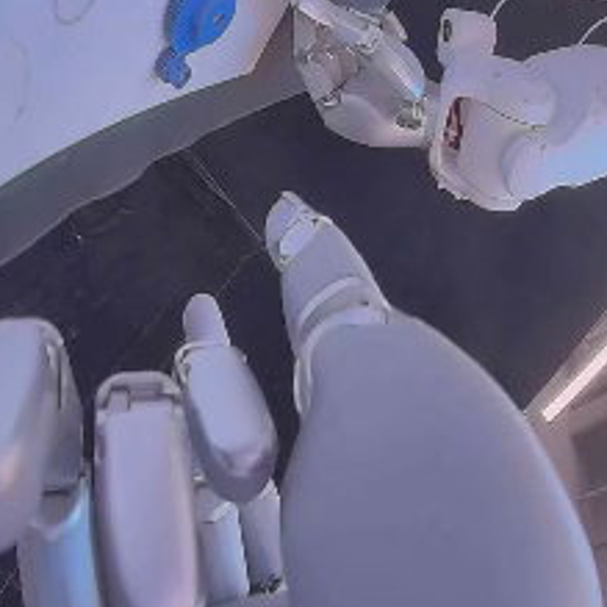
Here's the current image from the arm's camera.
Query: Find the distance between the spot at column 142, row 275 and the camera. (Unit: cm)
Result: About 74.4 cm from the camera.
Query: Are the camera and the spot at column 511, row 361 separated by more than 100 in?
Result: No.
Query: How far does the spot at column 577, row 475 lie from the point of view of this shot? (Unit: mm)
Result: It's 2033 mm away.
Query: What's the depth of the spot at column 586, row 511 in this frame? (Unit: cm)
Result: The spot at column 586, row 511 sits about 192.8 cm away.
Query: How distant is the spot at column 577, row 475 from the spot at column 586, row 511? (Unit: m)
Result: Best guess: 0.214 m.
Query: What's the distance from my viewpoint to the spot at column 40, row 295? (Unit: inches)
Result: 24.2 in or so.
